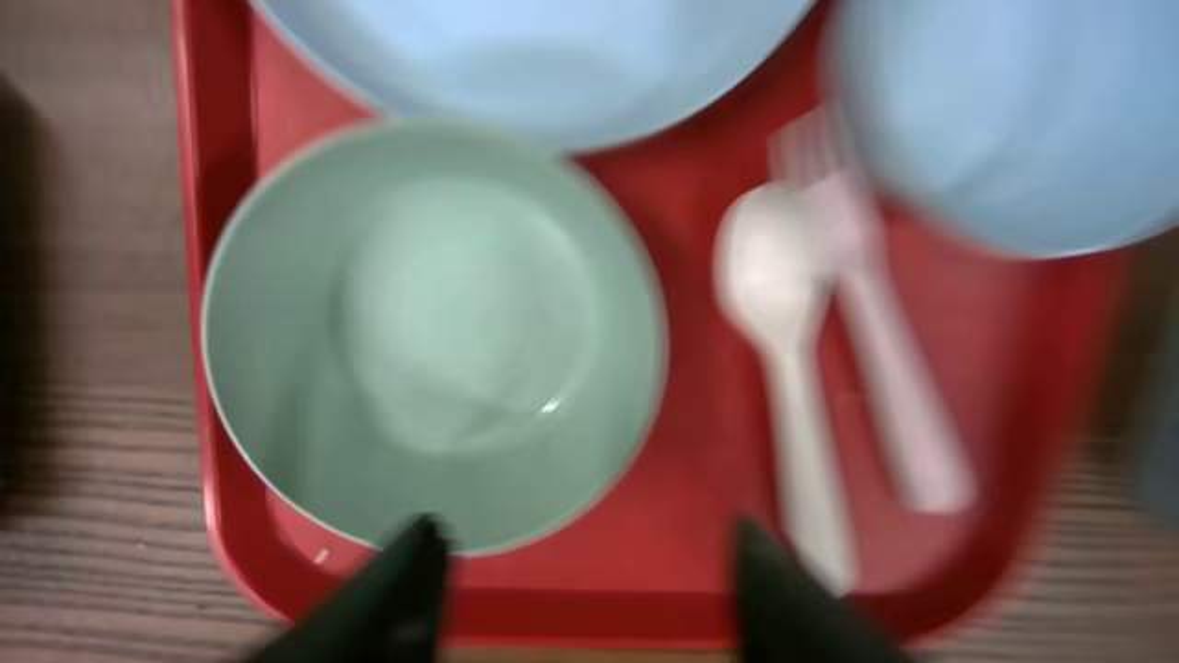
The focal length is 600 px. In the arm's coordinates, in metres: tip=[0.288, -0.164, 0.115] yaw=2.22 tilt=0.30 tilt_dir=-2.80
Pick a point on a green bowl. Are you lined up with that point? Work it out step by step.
Green bowl: pixel (431, 315)
Going straight down, the gripper lands at: (558, 371)
Gap right in the picture: about -0.042 m
Gap up in the picture: about 0.021 m
Picture right, in the arm's axes = (cos(yaw), sin(yaw)) = (cos(2.22), sin(2.22)) = (-0.605, 0.797)
Picture up, in the arm's axes = (-sin(yaw), cos(yaw)) = (-0.797, -0.605)
Move = gap right * picture right + gap up * picture up = -0.042 * (-0.605, 0.797) + 0.021 * (-0.797, -0.605) = (0.009, -0.046) m
New position = tip + move = (0.288, -0.164) + (0.009, -0.046) = (0.297, -0.210) m
Distance to move = sqrt(0.009^2 + (-0.046)^2) = 0.047 m
Lined up (within 0.02 m)? 0.047 >= 0.02, so no
